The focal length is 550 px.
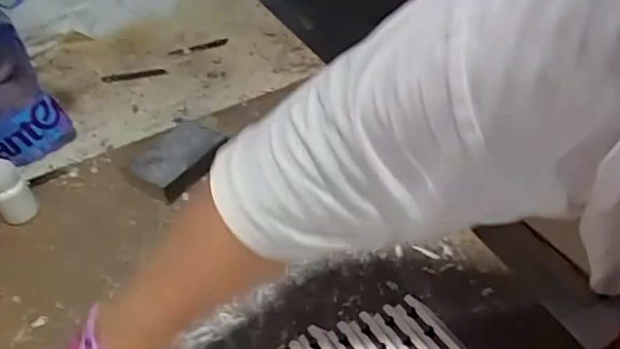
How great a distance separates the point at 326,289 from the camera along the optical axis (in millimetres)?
483

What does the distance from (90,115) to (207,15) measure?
25.8 cm

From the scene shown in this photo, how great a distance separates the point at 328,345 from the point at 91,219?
1.049 feet

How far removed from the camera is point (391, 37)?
266mm

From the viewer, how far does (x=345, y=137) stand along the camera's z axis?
28.4 cm

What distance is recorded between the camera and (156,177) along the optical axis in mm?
609

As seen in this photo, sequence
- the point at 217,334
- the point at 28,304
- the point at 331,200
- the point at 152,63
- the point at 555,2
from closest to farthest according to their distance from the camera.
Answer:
the point at 555,2, the point at 331,200, the point at 217,334, the point at 28,304, the point at 152,63

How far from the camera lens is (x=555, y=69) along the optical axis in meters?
0.206

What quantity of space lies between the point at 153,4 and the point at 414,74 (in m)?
0.935

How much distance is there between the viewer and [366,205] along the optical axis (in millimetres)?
300

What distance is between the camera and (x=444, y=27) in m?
0.240

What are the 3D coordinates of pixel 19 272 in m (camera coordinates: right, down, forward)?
(-0.287, 0.096, 0.543)

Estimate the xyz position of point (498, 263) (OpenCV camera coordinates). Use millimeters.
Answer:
(163, 77, 478)

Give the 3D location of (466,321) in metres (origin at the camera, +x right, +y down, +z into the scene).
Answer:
(0.128, 0.121, 0.452)

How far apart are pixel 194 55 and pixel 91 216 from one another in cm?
37.7

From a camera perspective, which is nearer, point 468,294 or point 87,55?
point 468,294

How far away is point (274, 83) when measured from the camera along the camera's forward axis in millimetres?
780

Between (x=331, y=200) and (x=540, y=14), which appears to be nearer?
(x=540, y=14)

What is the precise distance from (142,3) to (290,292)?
2.616ft

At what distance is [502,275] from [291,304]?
0.183m

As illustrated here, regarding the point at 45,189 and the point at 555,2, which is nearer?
the point at 555,2

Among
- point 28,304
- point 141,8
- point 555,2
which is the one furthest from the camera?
point 141,8

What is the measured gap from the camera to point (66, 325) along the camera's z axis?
48.9cm
